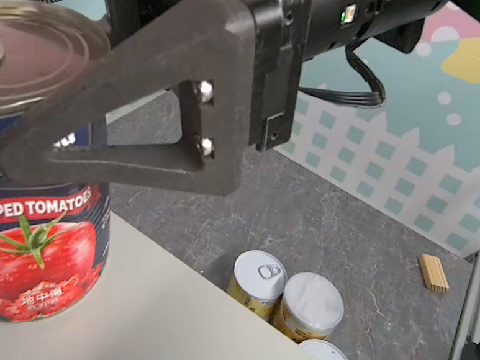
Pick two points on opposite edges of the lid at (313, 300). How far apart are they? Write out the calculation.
True span ≈ 6.5 cm
Edge pixels: (297, 318), (330, 283)
Span in the image = √((330 - 297)² + (318 - 283)²) = 48 px
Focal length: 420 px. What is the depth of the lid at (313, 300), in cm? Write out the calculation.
Distance from the camera = focal length × true span / span in the image = 420 × 6.5 / 48 = 56.9 cm
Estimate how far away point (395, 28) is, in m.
0.201
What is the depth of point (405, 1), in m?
0.181
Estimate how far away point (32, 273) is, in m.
0.167
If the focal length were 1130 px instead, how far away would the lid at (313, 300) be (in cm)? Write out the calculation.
Distance from the camera = focal length × true span / span in the image = 1130 × 6.5 / 48 = 153.0 cm
